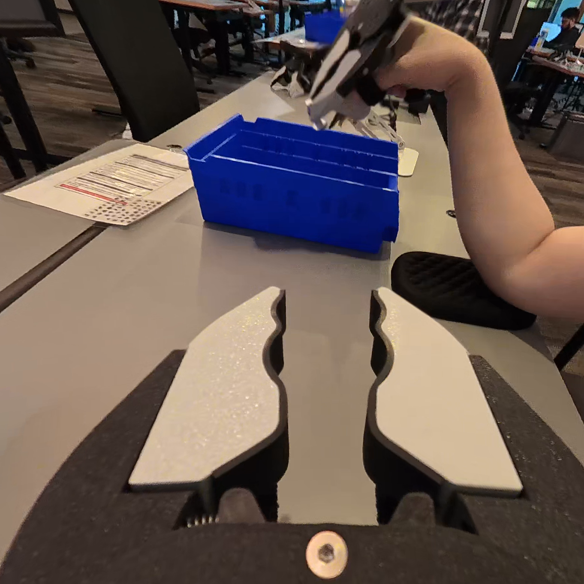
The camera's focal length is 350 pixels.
- Say which is more distant from the camera: the spot at (96, 88) or the spot at (262, 210).
- The spot at (96, 88) is deeper.
- Along the viewing direction, how far away is the spot at (321, 318) in centimeters?
- It's 39.2cm away.
- Which one is more in the foreground, the spot at (199, 402) or the spot at (140, 21)?
- The spot at (199, 402) sits closer.
- Determine the distance from the spot at (262, 210) to the spot at (96, 88). Use centimeters.
- Roughly 432.1cm.
- Distance, the spot at (199, 402) to the spot at (323, 350) in centimeters?
- Just about 28.3cm.
